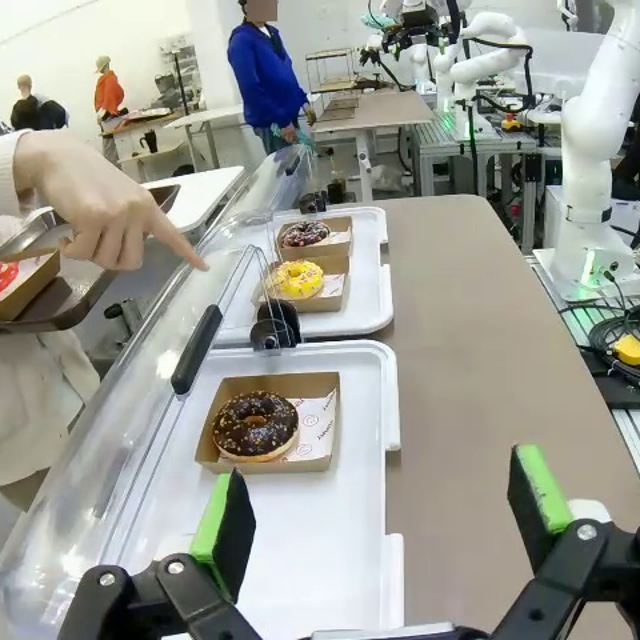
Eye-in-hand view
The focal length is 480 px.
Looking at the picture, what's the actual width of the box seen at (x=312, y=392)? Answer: About 0.146 metres.
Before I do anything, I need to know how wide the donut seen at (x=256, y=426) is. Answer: About 0.091 metres.
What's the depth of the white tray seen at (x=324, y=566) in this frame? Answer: About 0.379 metres.
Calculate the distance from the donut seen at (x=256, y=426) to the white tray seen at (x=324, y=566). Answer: About 0.174 metres.
